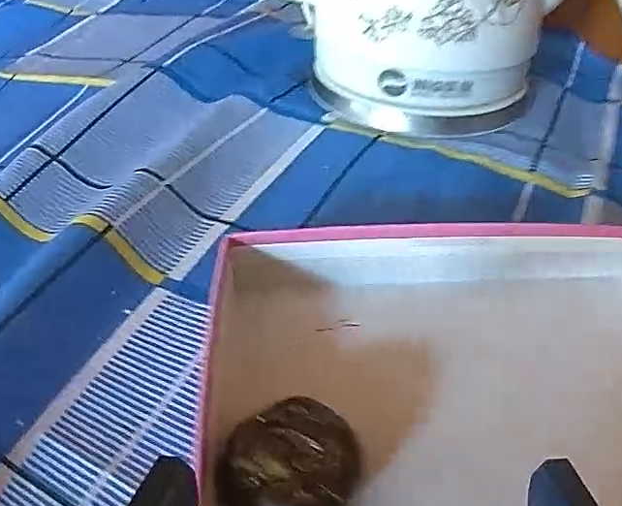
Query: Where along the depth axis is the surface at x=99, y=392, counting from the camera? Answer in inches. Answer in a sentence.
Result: The range from the camera to the surface at x=99, y=392 is 8.7in.
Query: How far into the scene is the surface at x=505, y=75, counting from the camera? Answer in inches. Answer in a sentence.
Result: The z-distance from the camera to the surface at x=505, y=75 is 13.5in.
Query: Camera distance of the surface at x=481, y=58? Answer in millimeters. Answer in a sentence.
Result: The distance between the lens and the surface at x=481, y=58 is 325mm.
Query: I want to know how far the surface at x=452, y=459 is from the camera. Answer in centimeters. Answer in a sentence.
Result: The depth of the surface at x=452, y=459 is 19.1cm.
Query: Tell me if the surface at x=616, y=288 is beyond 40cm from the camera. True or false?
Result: False.
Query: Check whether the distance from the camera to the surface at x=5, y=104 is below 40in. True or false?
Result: True.
